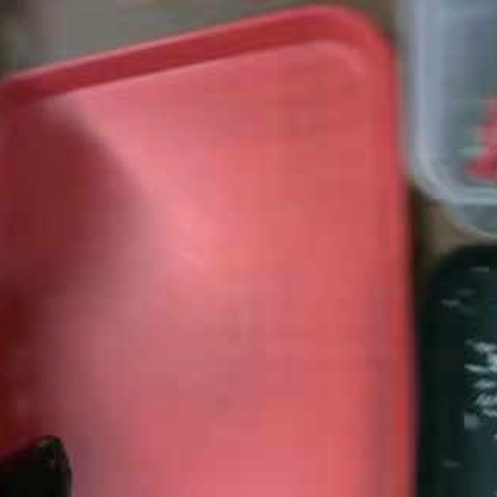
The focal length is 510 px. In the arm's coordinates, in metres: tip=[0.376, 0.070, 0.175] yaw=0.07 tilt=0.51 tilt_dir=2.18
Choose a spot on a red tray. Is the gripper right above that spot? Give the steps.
Red tray: at (188, 224)
Where the gripper would land: (404, 348)
Gap right in the picture ≈ -0.133 m
Gap up in the picture ≈ 0.070 m
Picture right, in the arm's axes = (cos(yaw), sin(yaw)) = (cos(0.07), sin(0.07)) = (0.998, 0.070)
Picture up, in the arm's axes = (-sin(yaw), cos(yaw)) = (-0.070, 0.998)
Move = gap right × picture right + gap up × picture up = -0.133 × (0.998, 0.070) + 0.070 × (-0.070, 0.998) = (-0.138, 0.061) m
Goal = tip + move = (0.376, 0.070) + (-0.138, 0.061) = (0.238, 0.131) m
Distance to move = √((-0.138)² + 0.061²) = 0.151 m
Lined up (within 0.02 m)? 0.151 ≥ 0.02, so no
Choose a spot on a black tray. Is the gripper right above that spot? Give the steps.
Black tray: at (472, 466)
Where the gripper would land: (404, 348)
Gap right in the picture ≈ 0.034 m
Gap up in the picture ≈ -0.062 m
Picture right, in the arm's axes = (cos(yaw), sin(yaw)) = (cos(0.07), sin(0.07)) = (0.998, 0.070)
Picture up, in the arm's axes = (-sin(yaw), cos(yaw)) = (-0.070, 0.998)
Move = gap right × picture right + gap up × picture up = 0.034 × (0.998, 0.070) + (-0.062) × (-0.070, 0.998) = (0.038, -0.059) m
Goal = tip + move = (0.376, 0.070) + (0.038, -0.059) = (0.414, 0.011) m
Distance to move = √(0.038² + (-0.059)²) = 0.070 m
Lined up (within 0.02 m)? 0.070 ≥ 0.02, so no
